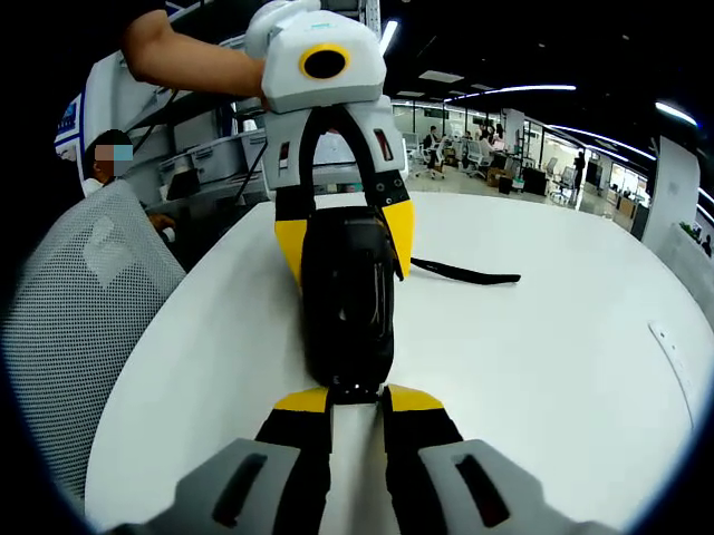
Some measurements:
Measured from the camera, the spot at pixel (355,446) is ten centimetres away.
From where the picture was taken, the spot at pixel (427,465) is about five centimetres away.
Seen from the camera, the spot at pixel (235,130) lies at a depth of two hundred seven centimetres.
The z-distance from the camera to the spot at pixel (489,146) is three hundred sixty-nine centimetres.
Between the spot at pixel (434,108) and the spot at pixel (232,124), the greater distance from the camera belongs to the spot at pixel (434,108).
